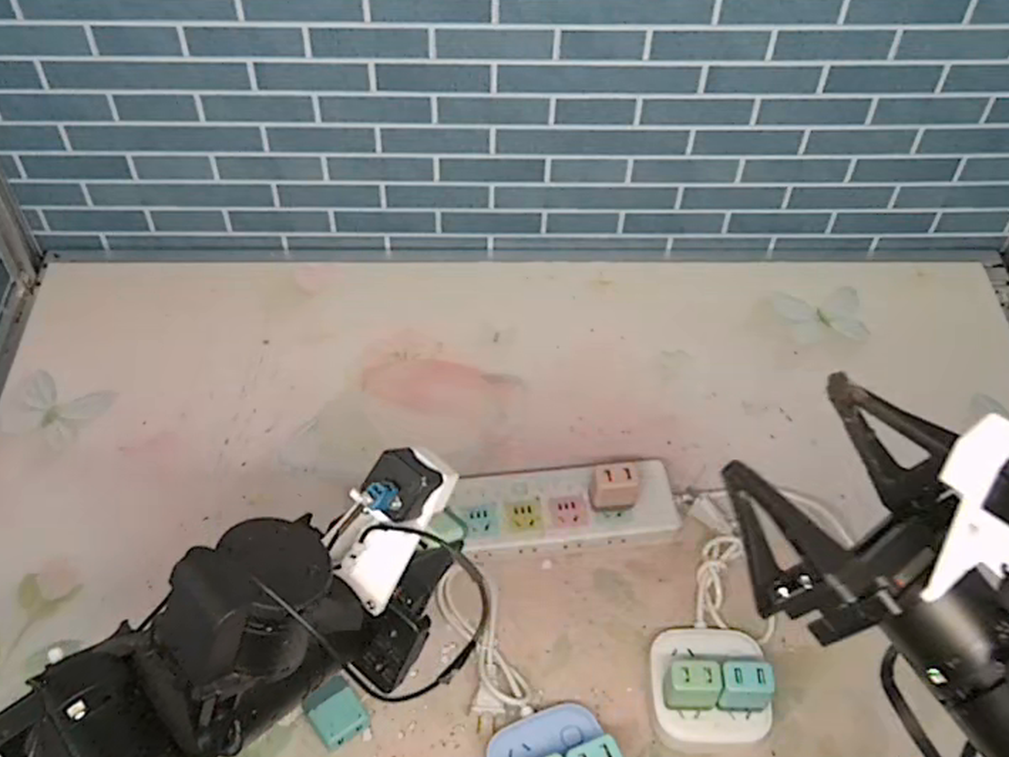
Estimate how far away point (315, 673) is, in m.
0.56
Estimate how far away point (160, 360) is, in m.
1.14
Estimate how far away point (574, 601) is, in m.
0.96
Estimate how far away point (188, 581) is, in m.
0.48
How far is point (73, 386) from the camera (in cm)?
111.3
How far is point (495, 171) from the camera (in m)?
1.18
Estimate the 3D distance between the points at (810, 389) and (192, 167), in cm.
72.3
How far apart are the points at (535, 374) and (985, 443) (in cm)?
67.2
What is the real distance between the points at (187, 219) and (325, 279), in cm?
18.0
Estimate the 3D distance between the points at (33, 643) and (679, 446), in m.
0.64
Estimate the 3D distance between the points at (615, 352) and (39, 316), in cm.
65.0
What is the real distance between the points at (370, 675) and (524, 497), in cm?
39.2
